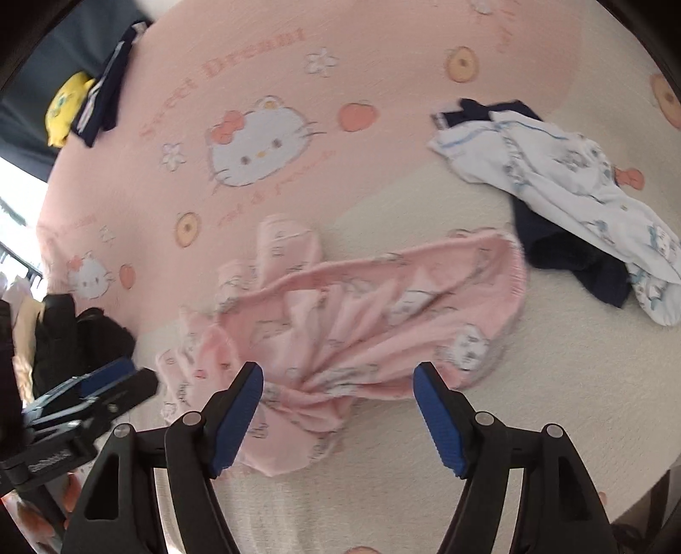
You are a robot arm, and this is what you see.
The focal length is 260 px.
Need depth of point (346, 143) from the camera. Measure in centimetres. Somewhere near 32.8 cm.
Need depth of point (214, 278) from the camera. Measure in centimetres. Somewhere near 32.8 cm.
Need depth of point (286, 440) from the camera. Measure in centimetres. Somewhere near 16.4 cm.
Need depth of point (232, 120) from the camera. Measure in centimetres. Somewhere near 32.2 cm.
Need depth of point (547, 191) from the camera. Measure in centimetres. Somewhere near 15.6 cm.
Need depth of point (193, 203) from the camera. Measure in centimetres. Somewhere near 38.2 cm.
